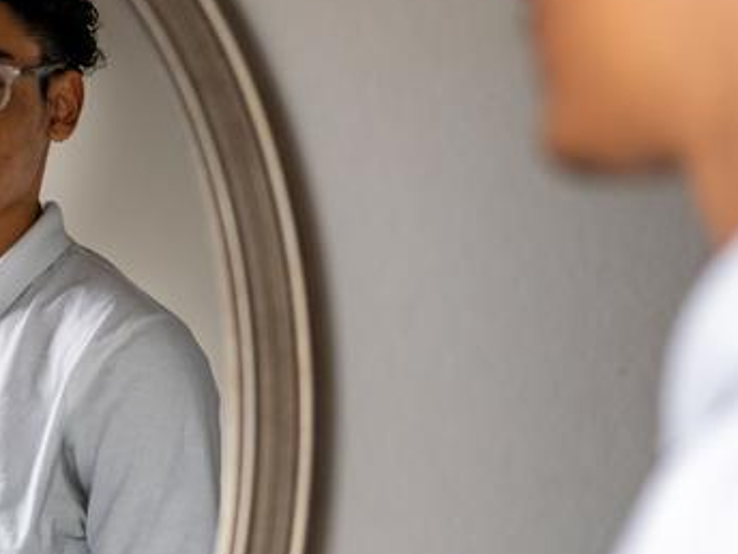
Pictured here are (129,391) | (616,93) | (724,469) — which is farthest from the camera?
(129,391)

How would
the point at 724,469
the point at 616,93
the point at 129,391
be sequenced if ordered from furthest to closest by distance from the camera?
1. the point at 129,391
2. the point at 616,93
3. the point at 724,469

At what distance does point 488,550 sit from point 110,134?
0.49 m

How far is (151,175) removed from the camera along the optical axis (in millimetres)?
1497

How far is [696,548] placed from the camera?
0.61 metres

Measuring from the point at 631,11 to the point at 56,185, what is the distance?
0.80m

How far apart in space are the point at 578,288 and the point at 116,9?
1.57ft

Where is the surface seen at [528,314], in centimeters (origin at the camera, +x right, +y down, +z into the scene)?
(14, 3, 164)

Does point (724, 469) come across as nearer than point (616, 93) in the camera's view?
Yes

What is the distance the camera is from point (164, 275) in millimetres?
1501

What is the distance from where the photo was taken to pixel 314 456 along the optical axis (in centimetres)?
156

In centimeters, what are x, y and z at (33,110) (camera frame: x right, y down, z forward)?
(-27, -13, 146)

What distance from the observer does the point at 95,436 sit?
4.88 ft

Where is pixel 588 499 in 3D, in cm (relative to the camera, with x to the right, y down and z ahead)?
(19, 19, 166)

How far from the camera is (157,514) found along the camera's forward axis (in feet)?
4.94

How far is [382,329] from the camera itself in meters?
1.60

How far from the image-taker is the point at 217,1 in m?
1.53

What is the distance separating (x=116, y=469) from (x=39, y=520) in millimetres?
78

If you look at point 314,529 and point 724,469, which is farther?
point 314,529

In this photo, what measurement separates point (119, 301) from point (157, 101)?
0.55ft

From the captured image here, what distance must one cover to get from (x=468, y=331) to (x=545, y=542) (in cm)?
19

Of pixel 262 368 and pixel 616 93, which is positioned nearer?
pixel 616 93

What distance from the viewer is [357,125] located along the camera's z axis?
159 centimetres
